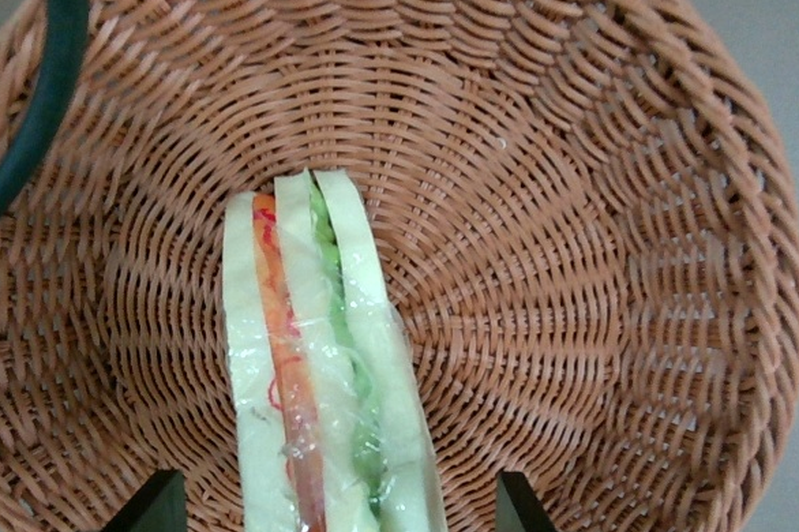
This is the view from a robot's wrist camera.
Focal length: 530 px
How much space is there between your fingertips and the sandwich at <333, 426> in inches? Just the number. 1.4
